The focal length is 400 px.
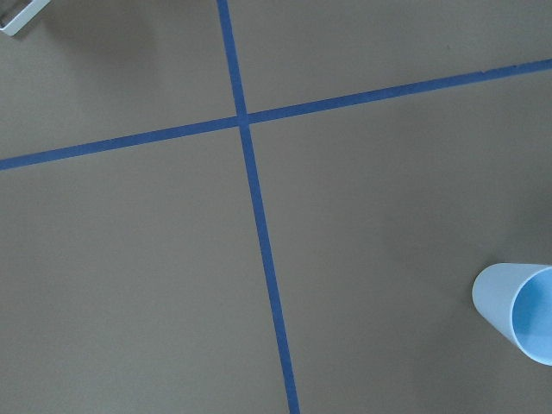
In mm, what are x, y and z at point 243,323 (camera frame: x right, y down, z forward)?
(-32, 112, 392)

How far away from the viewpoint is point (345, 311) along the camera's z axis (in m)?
0.391

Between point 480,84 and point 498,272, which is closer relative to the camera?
point 498,272

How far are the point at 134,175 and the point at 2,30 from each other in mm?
182

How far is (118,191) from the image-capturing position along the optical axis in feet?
1.270

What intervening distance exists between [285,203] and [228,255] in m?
0.075

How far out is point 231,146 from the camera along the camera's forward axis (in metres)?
0.386

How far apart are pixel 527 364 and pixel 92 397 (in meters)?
0.430

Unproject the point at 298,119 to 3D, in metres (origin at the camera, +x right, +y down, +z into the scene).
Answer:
(0.021, -0.086, 0.385)

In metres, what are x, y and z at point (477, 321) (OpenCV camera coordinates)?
(0.197, 0.110, 0.392)

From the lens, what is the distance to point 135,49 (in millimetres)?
383

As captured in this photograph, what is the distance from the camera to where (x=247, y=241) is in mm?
389

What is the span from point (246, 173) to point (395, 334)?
8.41 inches

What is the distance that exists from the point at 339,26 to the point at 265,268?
0.797 feet

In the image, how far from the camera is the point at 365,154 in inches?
15.19

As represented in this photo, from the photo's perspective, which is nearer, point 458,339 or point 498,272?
point 498,272

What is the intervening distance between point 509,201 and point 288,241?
217 mm

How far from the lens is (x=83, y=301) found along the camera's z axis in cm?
39.1

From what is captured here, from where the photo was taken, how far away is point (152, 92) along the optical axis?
0.384 meters

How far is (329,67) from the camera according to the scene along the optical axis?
383mm
